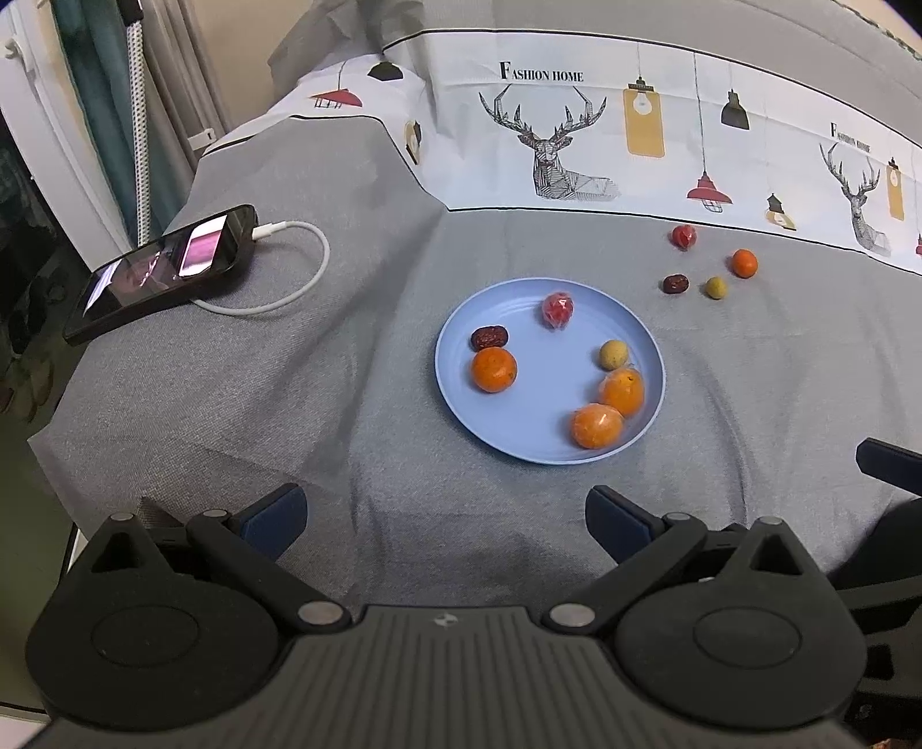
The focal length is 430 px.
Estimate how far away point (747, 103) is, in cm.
45.5
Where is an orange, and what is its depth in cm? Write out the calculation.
Pixel: (494, 367)
Edge pixels: (471, 369), (517, 369)
Span in pixels = 517 - 471 = 46 px
Physical span: about 3.8 cm
Distance = focal length * physical span / span in pixels = 430 * 3.8 / 46 = 35.5 cm
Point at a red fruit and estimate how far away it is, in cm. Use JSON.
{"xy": [683, 235], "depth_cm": 45.5}
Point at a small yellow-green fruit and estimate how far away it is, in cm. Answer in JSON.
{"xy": [612, 355], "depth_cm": 35.7}
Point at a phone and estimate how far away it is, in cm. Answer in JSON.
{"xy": [200, 258], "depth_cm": 22.8}
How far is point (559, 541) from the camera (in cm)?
28.7
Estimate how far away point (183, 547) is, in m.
0.080
